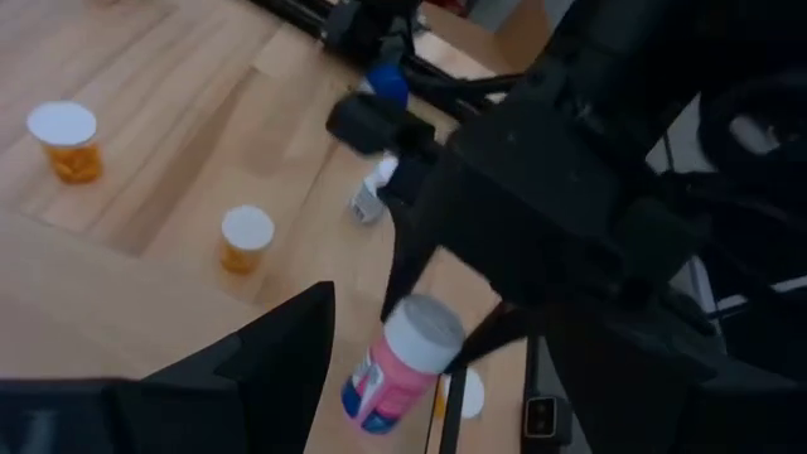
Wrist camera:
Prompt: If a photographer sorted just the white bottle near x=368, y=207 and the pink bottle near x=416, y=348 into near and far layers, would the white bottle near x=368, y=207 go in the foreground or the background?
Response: the background

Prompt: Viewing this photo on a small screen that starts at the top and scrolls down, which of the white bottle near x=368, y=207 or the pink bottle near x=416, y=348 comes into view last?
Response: the pink bottle

